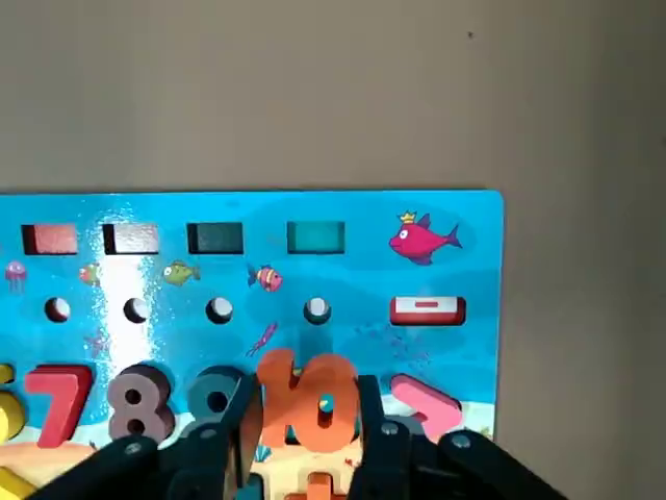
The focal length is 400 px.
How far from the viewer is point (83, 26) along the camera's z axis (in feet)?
0.576

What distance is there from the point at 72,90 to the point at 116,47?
28 millimetres

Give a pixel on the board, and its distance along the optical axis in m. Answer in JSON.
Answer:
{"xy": [458, 260], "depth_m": 0.180}

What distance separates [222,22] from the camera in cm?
17.3

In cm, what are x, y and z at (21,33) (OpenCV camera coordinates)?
(-13.8, -9.6, 17.7)

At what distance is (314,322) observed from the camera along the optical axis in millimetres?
187

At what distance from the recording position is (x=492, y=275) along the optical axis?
0.589ft

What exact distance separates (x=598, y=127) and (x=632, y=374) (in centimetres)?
11.4

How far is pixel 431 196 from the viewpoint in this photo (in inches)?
6.95

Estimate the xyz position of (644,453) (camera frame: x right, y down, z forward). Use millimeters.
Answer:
(147, 96, 190)

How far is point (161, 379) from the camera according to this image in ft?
0.620

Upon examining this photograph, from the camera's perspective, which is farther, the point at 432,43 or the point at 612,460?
the point at 612,460

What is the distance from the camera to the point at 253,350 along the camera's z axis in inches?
7.41

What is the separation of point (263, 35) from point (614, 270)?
0.187m

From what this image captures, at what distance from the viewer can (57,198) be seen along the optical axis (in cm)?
18.3

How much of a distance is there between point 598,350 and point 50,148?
269mm
